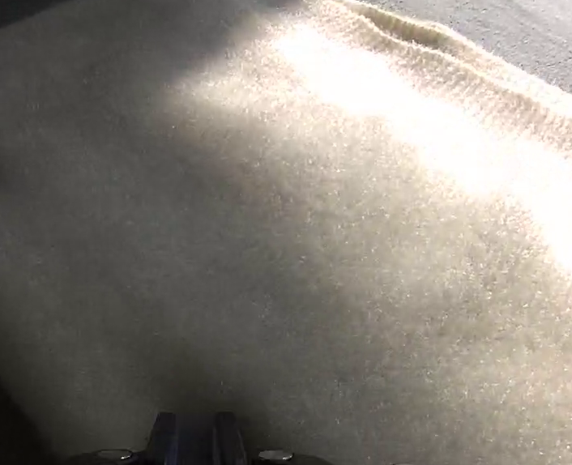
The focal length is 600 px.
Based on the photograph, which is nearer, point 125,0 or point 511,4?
point 125,0

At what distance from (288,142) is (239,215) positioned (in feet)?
0.143

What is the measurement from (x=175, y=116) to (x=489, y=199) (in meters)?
0.134

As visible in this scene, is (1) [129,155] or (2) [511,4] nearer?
(1) [129,155]

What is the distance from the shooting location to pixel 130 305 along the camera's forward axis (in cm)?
19.1

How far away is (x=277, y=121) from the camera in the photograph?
0.251 metres

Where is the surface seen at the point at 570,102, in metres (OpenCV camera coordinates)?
(0.157, -0.073, 0.302)

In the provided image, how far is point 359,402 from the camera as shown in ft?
0.557

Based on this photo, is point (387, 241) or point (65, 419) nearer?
point (65, 419)

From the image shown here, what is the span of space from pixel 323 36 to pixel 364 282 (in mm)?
184

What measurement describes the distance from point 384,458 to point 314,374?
0.033m

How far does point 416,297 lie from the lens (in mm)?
197

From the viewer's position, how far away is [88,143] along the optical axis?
0.240m

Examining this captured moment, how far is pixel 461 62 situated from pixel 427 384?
207 millimetres

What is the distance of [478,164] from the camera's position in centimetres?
24.9

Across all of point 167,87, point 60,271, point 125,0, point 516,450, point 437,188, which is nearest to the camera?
point 516,450

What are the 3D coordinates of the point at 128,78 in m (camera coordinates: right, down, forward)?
(-0.072, -0.073, 0.270)

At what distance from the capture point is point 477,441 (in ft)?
0.536

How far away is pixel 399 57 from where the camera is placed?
1.073 ft

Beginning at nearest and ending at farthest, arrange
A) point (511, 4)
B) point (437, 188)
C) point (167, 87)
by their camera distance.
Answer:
point (437, 188) → point (167, 87) → point (511, 4)

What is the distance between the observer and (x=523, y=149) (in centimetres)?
26.6

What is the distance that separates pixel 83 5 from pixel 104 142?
0.393 ft

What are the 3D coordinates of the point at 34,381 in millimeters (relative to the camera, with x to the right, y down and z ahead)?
(-80, 47, 177)
